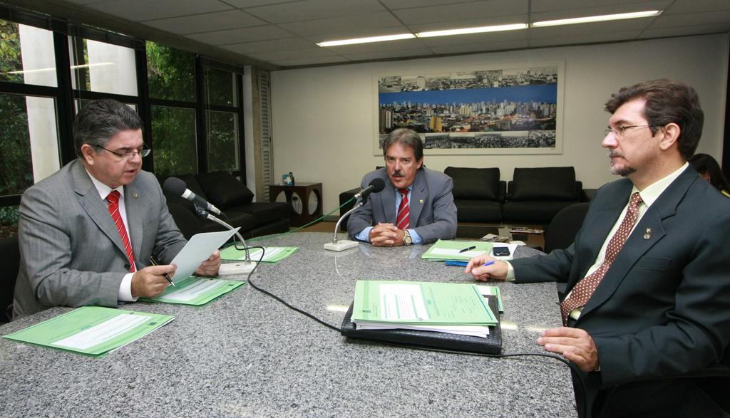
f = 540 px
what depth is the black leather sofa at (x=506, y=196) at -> 4.86 metres, roughly.
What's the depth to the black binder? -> That's 1.07 metres.
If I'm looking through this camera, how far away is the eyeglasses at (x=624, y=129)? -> Roughly 1.36 metres.
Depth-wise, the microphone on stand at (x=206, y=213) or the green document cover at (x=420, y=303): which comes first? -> The green document cover is nearer.
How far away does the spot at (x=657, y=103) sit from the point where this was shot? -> Approximately 1.32 metres.
